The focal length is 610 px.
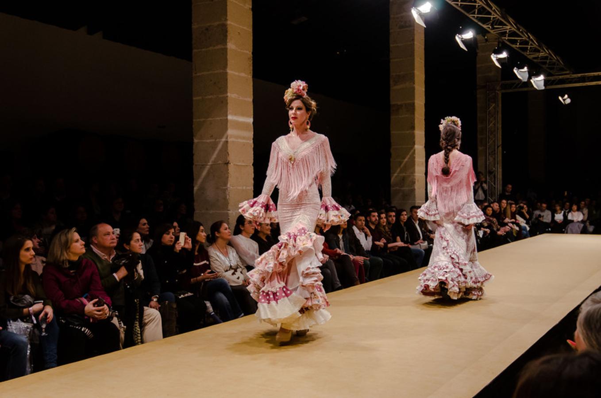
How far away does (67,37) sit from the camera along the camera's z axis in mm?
7215

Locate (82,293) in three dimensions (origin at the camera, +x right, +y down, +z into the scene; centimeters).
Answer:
(-126, 55, 350)

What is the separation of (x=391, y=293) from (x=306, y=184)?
1859mm

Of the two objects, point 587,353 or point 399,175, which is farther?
point 399,175

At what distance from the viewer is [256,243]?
508 centimetres

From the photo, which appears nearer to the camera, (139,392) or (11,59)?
(139,392)

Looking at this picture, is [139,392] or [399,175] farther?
[399,175]

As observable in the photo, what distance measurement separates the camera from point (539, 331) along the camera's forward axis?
349cm

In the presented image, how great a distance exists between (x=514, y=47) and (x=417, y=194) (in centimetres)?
427

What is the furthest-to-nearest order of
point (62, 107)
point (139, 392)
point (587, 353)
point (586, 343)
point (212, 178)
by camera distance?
point (62, 107) > point (212, 178) > point (139, 392) > point (586, 343) > point (587, 353)

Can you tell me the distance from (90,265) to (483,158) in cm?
1171

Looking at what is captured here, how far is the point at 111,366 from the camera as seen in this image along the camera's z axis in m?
2.98

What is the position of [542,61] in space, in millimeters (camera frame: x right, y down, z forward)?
(5378, -3066, 13469)

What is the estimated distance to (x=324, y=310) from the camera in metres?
3.49

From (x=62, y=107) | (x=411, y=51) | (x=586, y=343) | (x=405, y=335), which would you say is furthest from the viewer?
(x=411, y=51)

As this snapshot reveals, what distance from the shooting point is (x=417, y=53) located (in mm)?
9516

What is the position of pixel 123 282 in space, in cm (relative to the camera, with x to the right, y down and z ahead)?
(-111, 53, 380)

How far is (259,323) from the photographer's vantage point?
13.0 feet

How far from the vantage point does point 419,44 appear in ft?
31.5

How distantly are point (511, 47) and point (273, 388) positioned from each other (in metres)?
12.5

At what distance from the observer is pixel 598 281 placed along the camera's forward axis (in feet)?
17.2

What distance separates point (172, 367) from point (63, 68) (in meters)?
5.38

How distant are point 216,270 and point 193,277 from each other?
0.85 ft
